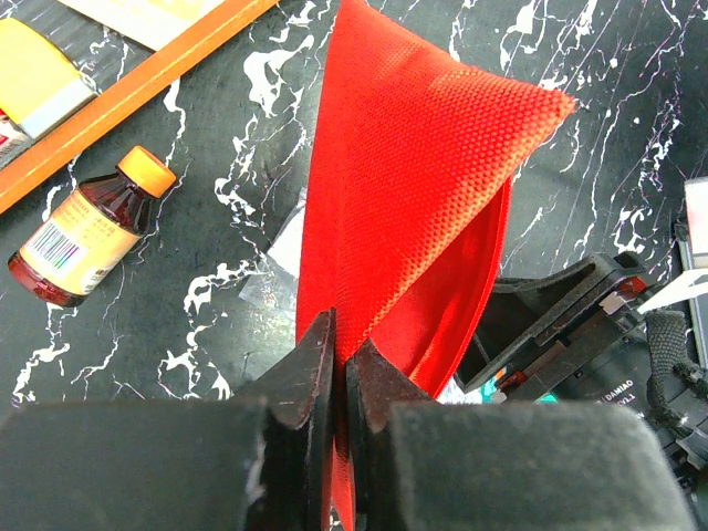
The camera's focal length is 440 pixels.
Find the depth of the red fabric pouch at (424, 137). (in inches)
Approximately 3.7 inches.
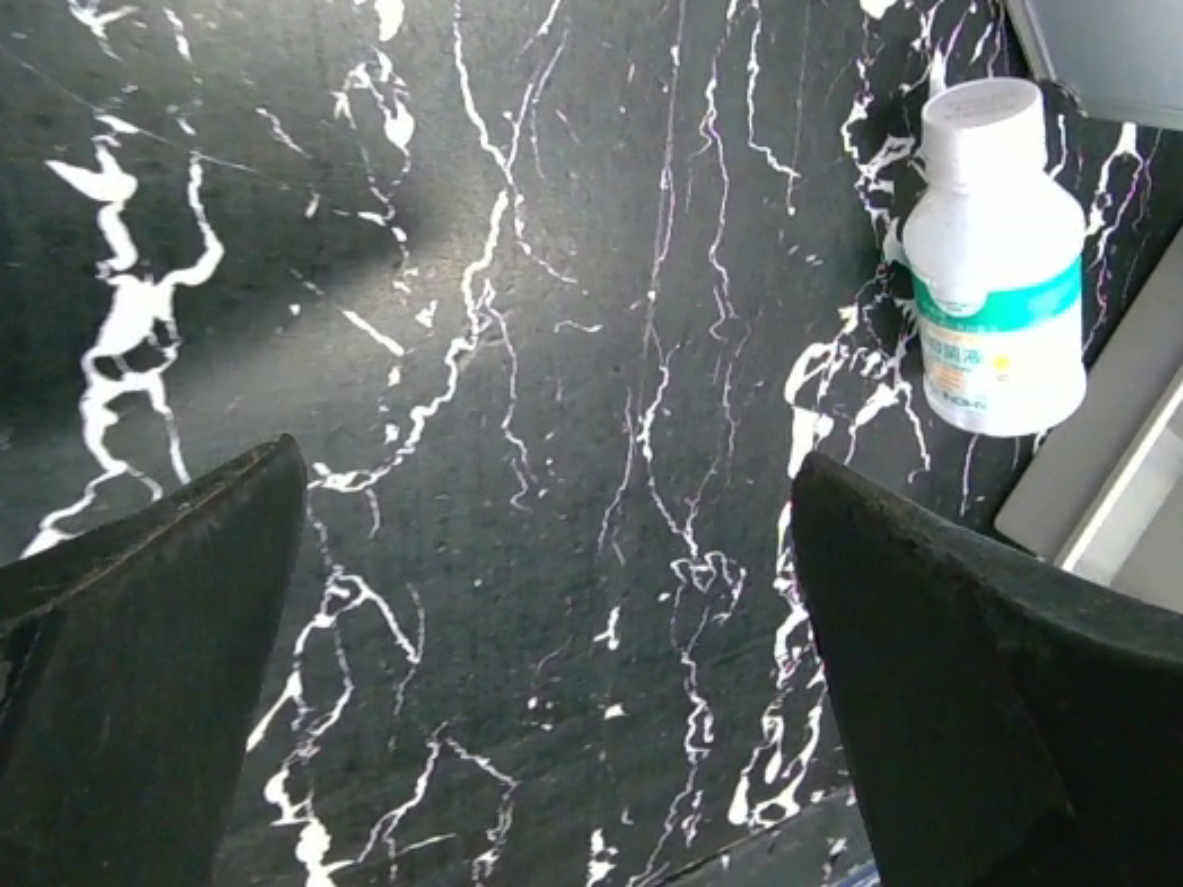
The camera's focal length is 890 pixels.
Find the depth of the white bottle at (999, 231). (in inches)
Approximately 9.0 inches.
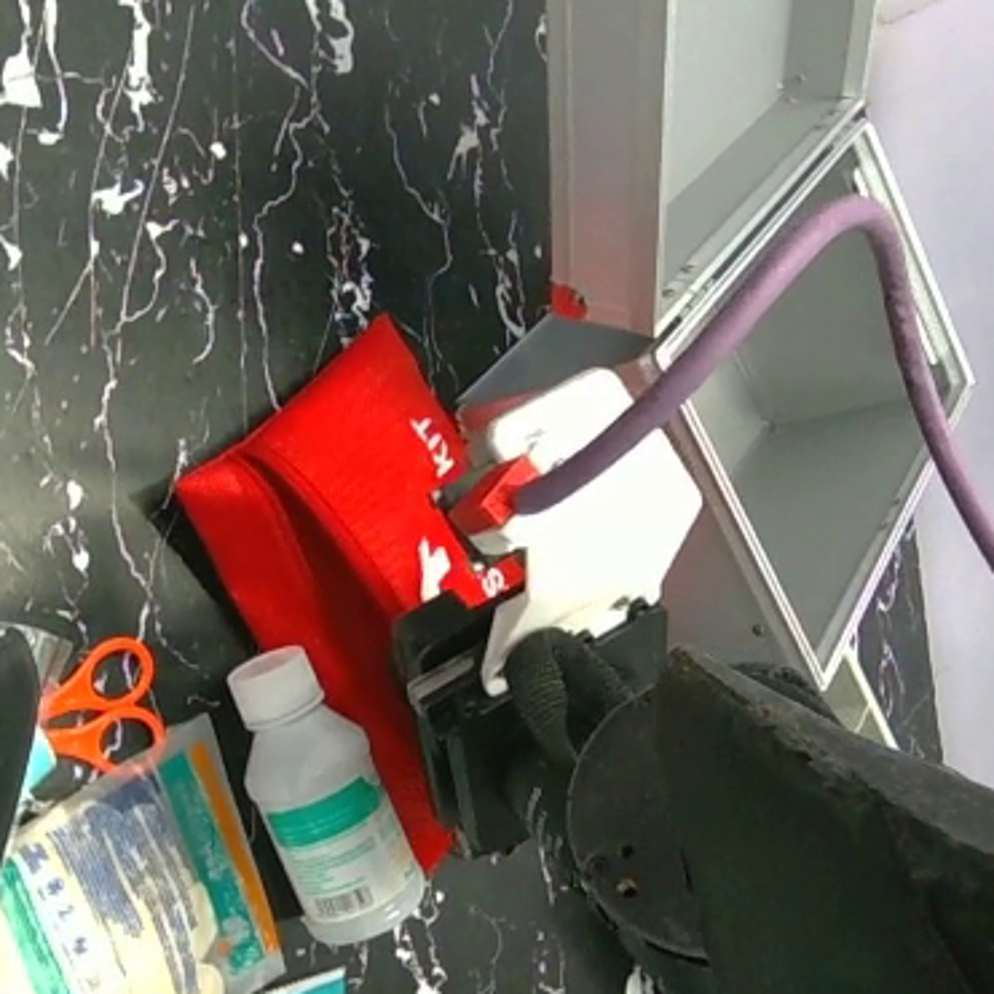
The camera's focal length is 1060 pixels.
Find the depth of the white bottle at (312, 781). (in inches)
Approximately 13.8 inches.
